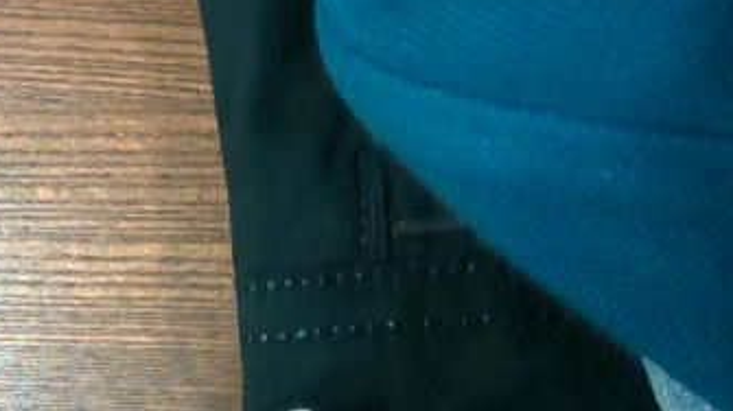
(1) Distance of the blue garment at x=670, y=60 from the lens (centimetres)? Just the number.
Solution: 6.4
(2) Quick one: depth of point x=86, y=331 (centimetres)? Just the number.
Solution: 13.9
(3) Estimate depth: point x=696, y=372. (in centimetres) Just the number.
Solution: 7.2
